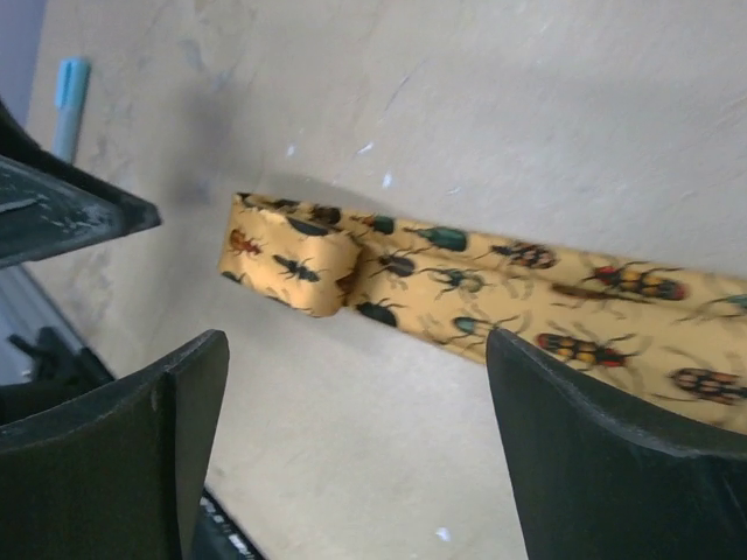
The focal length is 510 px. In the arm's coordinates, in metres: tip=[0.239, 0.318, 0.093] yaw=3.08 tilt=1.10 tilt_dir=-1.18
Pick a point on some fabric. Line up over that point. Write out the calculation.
Fabric: at (718, 344)
Going straight down, the gripper lands at: (471, 331)
Offset right in the picture ≈ 0.082 m
Offset up in the picture ≈ -0.002 m
Picture right, in the arm's axes = (cos(yaw), sin(yaw)) = (cos(3.08), sin(3.08)) = (-0.998, 0.062)
Picture up, in the arm's axes = (-sin(yaw), cos(yaw)) = (-0.062, -0.998)
Move = offset right * picture right + offset up * picture up = 0.082 * (-0.998, 0.062) + (-0.002) * (-0.062, -0.998) = (-0.082, 0.007) m
Target = tip + move = (0.239, 0.318) + (-0.082, 0.007) = (0.157, 0.325) m
Length of the move = sqrt((-0.082)^2 + 0.007^2) = 0.082 m
Lined up already (within 0.02 m)? 0.082 >= 0.02, so no
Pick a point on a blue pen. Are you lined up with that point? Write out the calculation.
Blue pen: at (72, 76)
Going straight down, the gripper lands at: (471, 331)
Offset right in the picture ≈ -0.370 m
Offset up in the picture ≈ 0.210 m
Picture right, in the arm's axes = (cos(yaw), sin(yaw)) = (cos(3.08), sin(3.08)) = (-0.998, 0.062)
Picture up, in the arm's axes = (-sin(yaw), cos(yaw)) = (-0.062, -0.998)
Move = offset right * picture right + offset up * picture up = -0.370 * (-0.998, 0.062) + 0.210 * (-0.062, -0.998) = (0.356, -0.233) m
Target = tip + move = (0.239, 0.318) + (0.356, -0.233) = (0.595, 0.085) m
Length of the move = sqrt(0.356^2 + (-0.233)^2) = 0.425 m
Lined up (within 0.02 m)? 0.425 >= 0.02, so no
